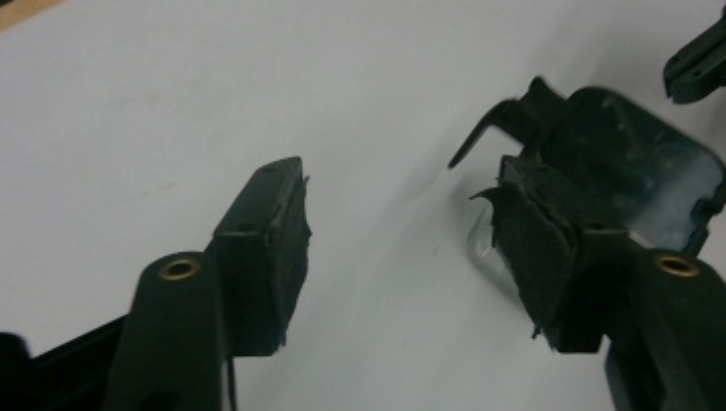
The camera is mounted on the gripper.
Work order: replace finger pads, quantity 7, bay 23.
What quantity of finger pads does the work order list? 7 pads
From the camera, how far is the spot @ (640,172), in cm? Around 18.3 centimeters
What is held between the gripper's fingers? Nothing
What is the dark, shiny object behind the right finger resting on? A white surface
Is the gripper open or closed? Open
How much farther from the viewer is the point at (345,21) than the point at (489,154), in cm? Around 5.5 centimeters
